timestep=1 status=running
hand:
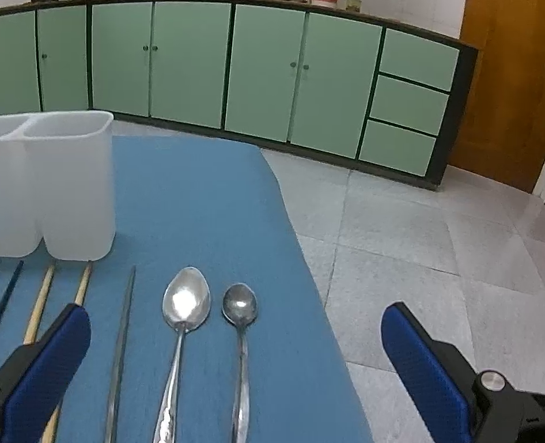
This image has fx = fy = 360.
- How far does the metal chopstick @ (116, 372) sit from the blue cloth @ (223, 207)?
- 22.9 cm
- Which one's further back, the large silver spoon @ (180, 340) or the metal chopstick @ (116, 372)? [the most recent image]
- the large silver spoon
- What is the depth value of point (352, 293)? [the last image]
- 105.2 cm
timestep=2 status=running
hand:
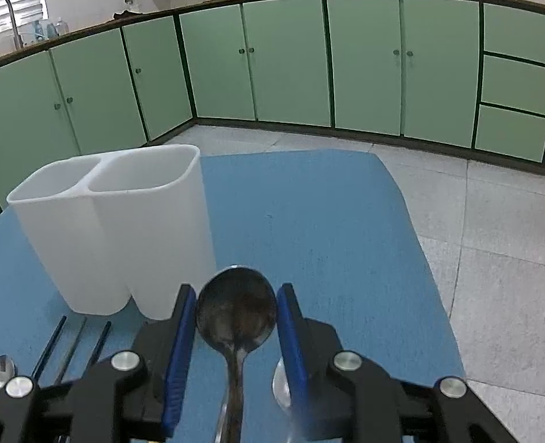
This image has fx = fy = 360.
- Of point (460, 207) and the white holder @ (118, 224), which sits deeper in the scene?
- point (460, 207)
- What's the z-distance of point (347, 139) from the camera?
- 179.1 cm
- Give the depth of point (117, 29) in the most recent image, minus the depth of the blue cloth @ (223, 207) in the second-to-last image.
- 109.7 cm
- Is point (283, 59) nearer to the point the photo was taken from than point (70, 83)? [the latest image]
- no
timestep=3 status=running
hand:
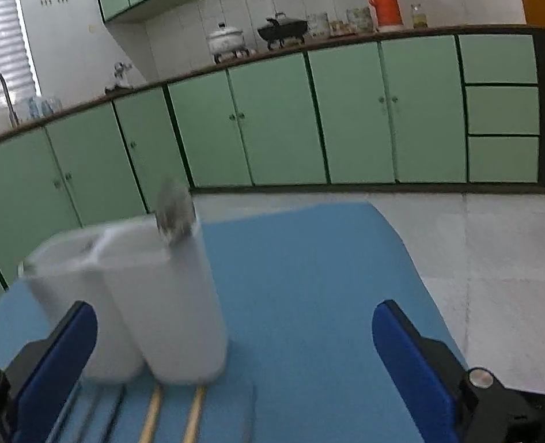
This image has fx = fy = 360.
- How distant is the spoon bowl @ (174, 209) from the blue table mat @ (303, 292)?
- 16.9 cm
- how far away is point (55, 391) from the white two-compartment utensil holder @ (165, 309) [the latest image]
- 16.2 cm
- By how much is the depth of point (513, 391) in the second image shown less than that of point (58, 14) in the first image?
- 80.9 cm
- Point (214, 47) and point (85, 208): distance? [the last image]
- 121.0 cm
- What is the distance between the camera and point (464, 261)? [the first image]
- 125.8 cm
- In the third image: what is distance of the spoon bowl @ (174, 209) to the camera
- 24.3 cm
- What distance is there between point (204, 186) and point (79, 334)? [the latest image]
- 221.2 cm
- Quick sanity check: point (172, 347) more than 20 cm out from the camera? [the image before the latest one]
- no
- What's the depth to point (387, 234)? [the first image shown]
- 134.5 cm
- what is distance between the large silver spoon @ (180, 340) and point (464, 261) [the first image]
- 131.8 cm
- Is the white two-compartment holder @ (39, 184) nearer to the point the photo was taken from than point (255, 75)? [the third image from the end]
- yes
